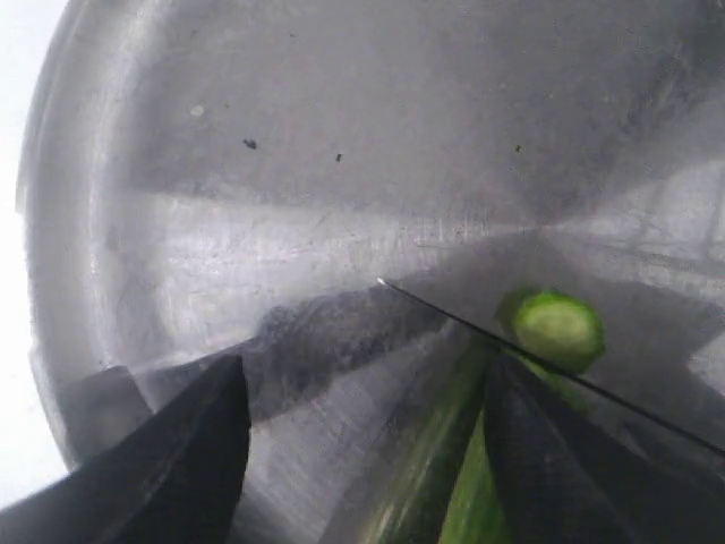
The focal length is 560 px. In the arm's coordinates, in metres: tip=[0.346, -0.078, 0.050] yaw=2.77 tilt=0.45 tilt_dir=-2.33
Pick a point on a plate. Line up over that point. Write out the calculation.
Plate: pixel (284, 170)
Going straight down, the gripper lands at: (352, 378)
Offset right in the image: about -0.017 m
Offset up in the image: about 0.051 m
Image right, in the arm's axes = (cos(yaw), sin(yaw)) = (cos(2.77), sin(2.77)) = (-0.932, 0.363)
Image up, in the arm's axes = (-sin(yaw), cos(yaw)) = (-0.363, -0.932)
Move = offset right * image right + offset up * image up = -0.017 * (-0.932, 0.363) + 0.051 * (-0.363, -0.932) = (-0.003, -0.054) m
Target = tip + move = (0.346, -0.078) + (-0.003, -0.054) = (0.343, -0.132) m
Distance to move = sqrt((-0.003)^2 + (-0.054)^2) = 0.054 m
Already lined up (within 0.02 m)? 0.054 >= 0.02, so no
